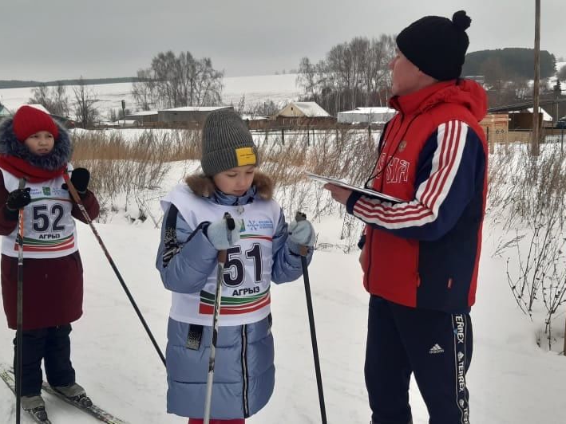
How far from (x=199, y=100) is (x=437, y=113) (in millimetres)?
73715

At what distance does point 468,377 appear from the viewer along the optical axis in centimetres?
327

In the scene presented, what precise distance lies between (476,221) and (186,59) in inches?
3180

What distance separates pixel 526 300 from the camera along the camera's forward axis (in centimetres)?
415

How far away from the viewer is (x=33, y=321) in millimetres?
2941

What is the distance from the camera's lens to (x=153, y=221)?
8095mm

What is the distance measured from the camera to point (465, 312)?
6.58 feet

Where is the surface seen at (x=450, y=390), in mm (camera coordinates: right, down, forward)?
(589, 627, 2007)

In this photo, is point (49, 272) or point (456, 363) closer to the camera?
point (456, 363)

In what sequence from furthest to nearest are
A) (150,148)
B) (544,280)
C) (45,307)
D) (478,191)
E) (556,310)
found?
(150,148), (544,280), (556,310), (45,307), (478,191)

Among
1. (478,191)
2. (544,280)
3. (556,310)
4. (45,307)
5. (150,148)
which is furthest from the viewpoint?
(150,148)

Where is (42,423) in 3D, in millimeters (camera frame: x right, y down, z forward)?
(-1185, 1047, 2897)

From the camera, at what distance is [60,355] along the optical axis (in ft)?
10.3

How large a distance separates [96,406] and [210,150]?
1.75 m

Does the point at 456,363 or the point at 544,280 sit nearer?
the point at 456,363

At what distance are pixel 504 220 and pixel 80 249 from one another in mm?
4778

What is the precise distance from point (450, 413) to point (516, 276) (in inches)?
119

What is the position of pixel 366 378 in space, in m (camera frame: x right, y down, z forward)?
(0.34, 0.68, 2.34)

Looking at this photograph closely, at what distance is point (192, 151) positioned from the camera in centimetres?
1172

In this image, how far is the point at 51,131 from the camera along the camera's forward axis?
3017mm

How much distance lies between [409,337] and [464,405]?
31 cm

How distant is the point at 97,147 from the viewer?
11.4 meters
